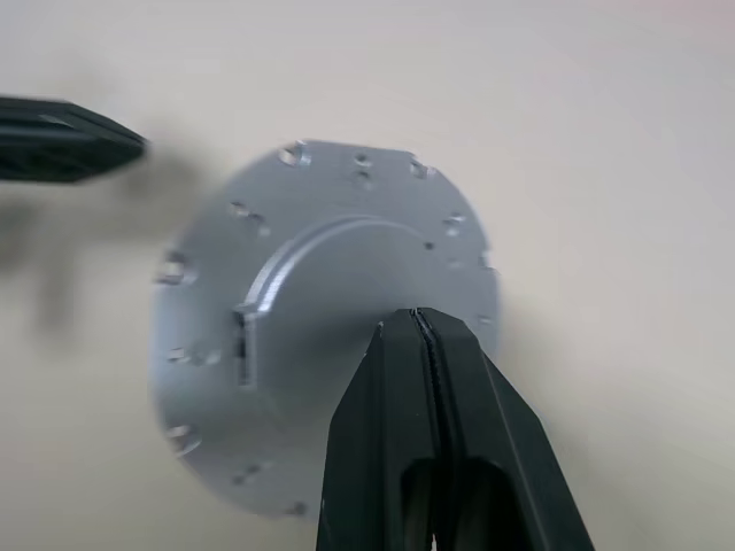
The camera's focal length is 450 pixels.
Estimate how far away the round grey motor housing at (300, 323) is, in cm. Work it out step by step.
True span ≈ 8.6 cm
Edge pixels: (172, 441), (451, 185)
Span in pixels = √((451 − 172)² + (441 − 185)²) = 379 px
Distance from the camera = focal length × true span / span in pixels = 450 × 8.6 / 379 = 10.2 cm
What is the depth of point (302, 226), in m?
0.095
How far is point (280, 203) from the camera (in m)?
0.093
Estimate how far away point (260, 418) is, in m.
0.090
